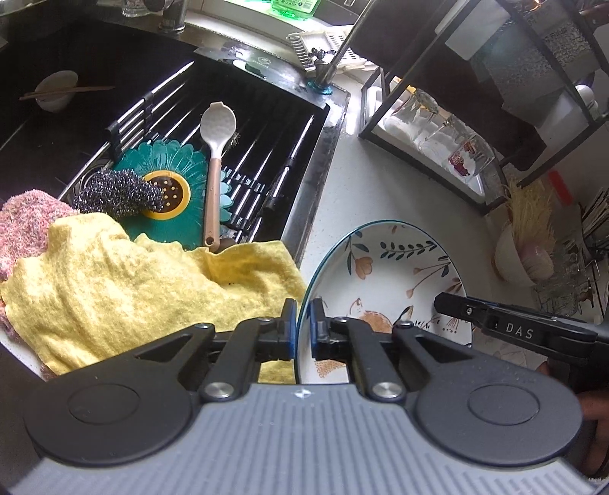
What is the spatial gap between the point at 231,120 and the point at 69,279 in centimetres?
29.9

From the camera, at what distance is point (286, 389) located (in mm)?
60

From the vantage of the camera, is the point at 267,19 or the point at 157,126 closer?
the point at 157,126

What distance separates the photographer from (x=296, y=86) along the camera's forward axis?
40.0 cm

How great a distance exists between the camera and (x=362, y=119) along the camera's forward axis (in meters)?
0.428

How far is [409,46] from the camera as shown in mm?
323

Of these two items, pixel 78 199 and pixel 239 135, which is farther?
pixel 239 135

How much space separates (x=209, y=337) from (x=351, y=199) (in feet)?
0.886

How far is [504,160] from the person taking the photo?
43.7 cm

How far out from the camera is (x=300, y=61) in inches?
16.51

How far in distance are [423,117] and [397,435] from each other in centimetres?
49.2

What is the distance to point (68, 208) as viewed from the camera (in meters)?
0.189

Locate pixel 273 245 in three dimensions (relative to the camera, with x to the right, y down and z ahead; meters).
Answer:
(-0.027, 0.005, 0.250)

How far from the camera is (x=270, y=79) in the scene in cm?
38.5

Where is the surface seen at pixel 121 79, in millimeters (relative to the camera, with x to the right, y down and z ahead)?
(-364, -318, 414)

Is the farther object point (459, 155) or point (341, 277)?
point (459, 155)

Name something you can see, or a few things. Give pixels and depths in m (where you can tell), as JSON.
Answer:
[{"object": "flowered plate", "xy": [385, 274], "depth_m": 0.219}, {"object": "pink cloth", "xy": [23, 225]}, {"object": "sink", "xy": [324, 126], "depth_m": 0.380}, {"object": "steel scourer", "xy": [118, 192], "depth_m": 0.262}, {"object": "teal flower-shaped mat", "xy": [183, 179], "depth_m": 0.340}, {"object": "small white bowl", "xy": [57, 103]}]

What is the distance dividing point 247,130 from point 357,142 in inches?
6.81
